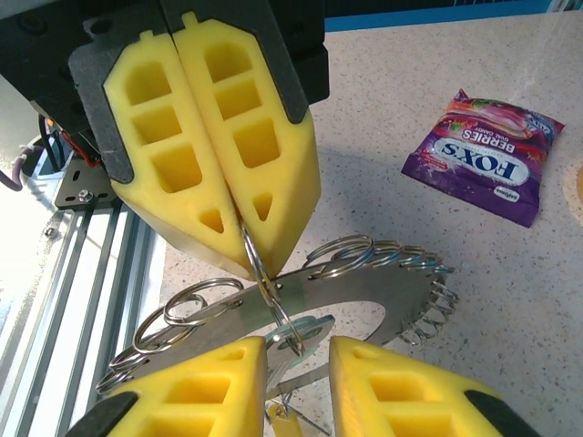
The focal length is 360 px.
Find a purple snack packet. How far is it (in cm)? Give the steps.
Location: (483, 155)
Edge pixels: (433, 128), (541, 174)
Size in pixels = sqrt((541 - 433)^2 + (174 - 128)^2) = 117 px
Real size ≈ 11.9 cm
Depth = focal length * real size / size in pixels = 360 * 11.9 / 117 = 36.6 cm
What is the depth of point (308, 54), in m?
0.13
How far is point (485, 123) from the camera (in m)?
0.39
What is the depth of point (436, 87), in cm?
49.2
